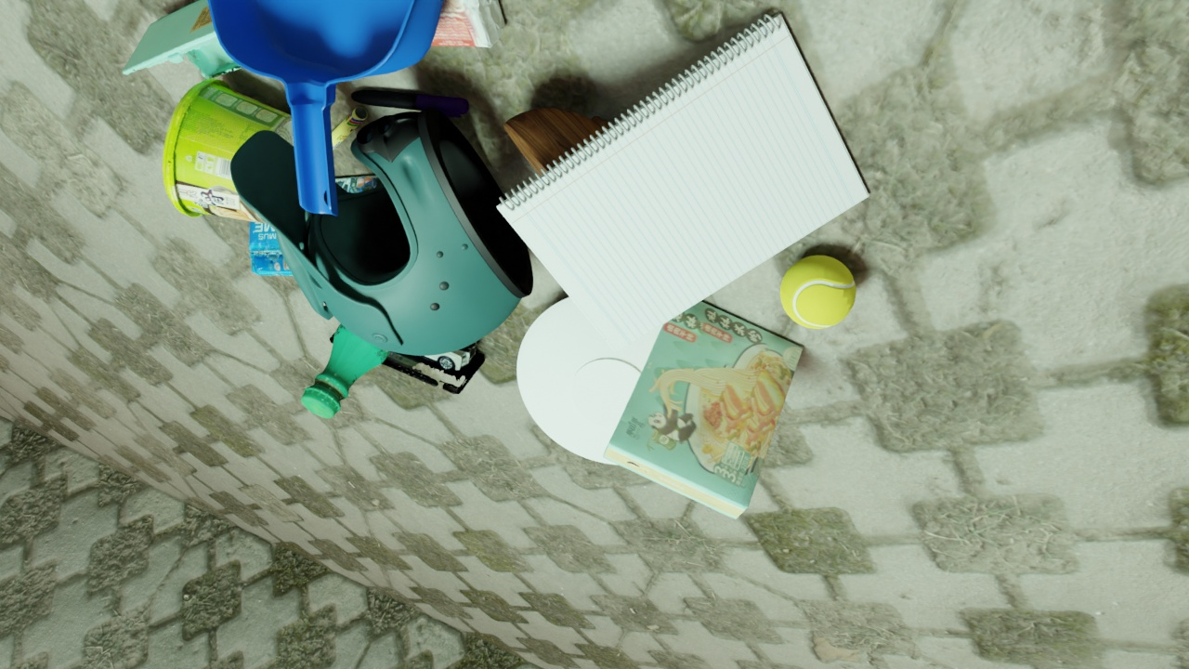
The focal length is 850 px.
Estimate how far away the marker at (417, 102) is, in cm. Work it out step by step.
Opposite edges: (352, 92), (469, 109)
Real size across the line of sight ≈ 11.3 cm
Apparent size = sqrt((469 - 352)^2 + (109 - 92)^2) = 118 px
Depth = focal length * real size / apparent size = 850 * 11.3 / 118 = 81.4 cm
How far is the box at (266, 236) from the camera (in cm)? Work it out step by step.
Opposite edges: (360, 174), (260, 275)
Real size across the line of sight ≈ 17.0 cm
Apparent size = sqrt((360 - 260)^2 + (275 - 174)^2) = 142 px
Depth = focal length * real size / apparent size = 850 * 17.0 / 142 = 101.8 cm
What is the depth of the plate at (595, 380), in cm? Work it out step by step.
Opposite edges: (568, 297), (615, 463)
Real size across the line of sight ≈ 19.4 cm
Apparent size = sqrt((615 - 568)^2 + (463 - 297)^2) = 173 px
Depth = focal length * real size / apparent size = 850 * 19.4 / 173 = 95.3 cm
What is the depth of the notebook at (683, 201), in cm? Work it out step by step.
Opposite edges: (558, 283), (825, 100)
Real size across the line of sight ≈ 25.3 cm
Apparent size = sqrt((825 - 558)^2 + (283 - 100)^2) = 324 px
Depth = focal length * real size / apparent size = 850 * 25.3 / 324 = 66.4 cm
